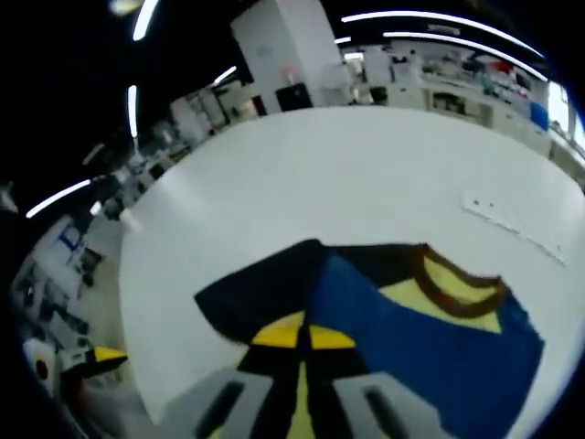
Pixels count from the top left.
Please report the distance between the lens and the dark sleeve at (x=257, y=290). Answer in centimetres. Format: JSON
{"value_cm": 21.0}
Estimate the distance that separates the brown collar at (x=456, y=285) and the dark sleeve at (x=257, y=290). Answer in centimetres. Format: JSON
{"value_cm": 22.8}
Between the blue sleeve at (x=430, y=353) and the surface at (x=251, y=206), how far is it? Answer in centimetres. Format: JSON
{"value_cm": 37.9}
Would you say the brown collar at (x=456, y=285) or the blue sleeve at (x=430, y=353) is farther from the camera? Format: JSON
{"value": "brown collar"}
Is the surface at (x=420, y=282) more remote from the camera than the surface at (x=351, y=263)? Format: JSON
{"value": false}
